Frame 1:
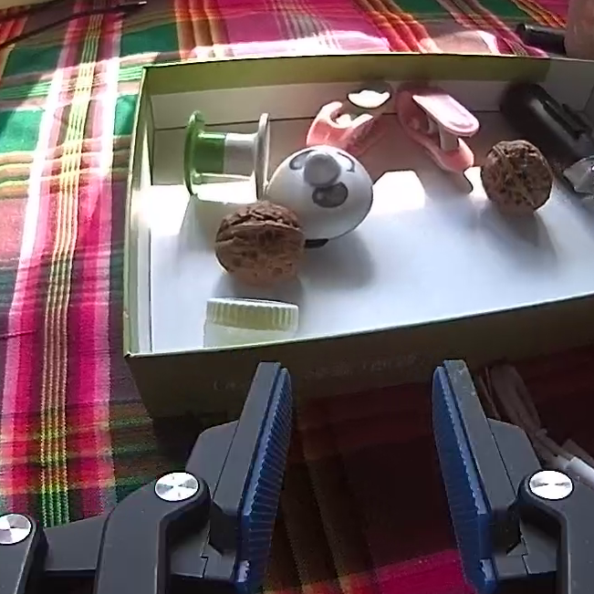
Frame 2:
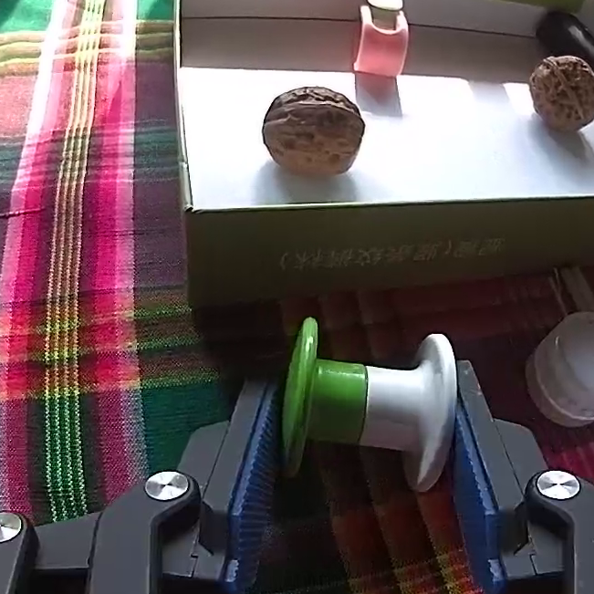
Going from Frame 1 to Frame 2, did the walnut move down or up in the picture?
up
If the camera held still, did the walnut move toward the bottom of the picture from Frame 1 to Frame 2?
no
